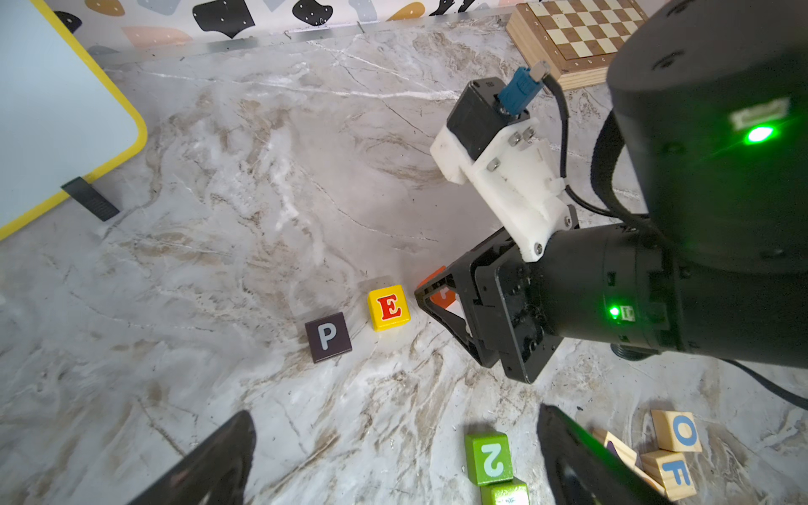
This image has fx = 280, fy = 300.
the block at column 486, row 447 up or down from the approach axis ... down
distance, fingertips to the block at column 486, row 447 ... 6.2 inches
